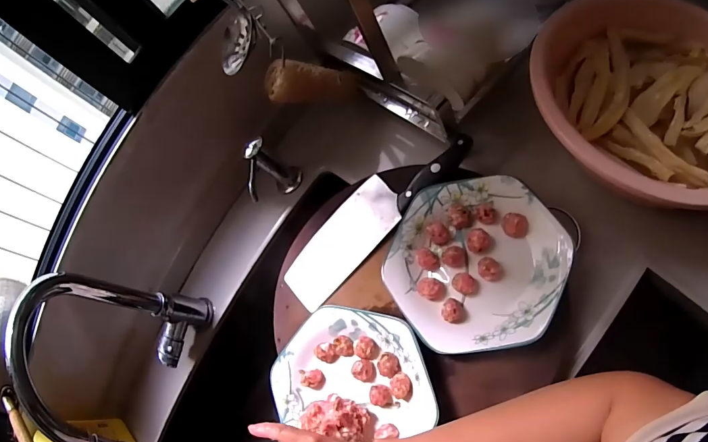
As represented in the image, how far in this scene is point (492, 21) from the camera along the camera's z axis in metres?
0.513

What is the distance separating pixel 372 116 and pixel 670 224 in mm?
456

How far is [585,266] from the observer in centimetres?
47.0

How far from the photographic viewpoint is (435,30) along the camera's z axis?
0.542 m

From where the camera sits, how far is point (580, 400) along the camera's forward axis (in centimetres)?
26.0

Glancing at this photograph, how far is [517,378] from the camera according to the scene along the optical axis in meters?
0.408

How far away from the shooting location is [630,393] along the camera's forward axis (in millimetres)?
240

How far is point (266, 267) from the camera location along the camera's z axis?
2.178 feet

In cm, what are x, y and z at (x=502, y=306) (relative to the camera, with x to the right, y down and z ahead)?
(16.2, 9.3, 42.8)

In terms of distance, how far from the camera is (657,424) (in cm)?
18.0

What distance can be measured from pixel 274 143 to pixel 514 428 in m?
0.543

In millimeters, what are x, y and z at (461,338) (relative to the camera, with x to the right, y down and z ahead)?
(114, 125, 420)

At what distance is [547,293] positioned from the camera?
1.318ft

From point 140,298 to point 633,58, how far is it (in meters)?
0.828

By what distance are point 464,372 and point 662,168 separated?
0.336 m

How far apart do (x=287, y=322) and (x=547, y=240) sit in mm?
342

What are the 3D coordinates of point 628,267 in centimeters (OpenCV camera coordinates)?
(33.4, 4.7, 42.9)
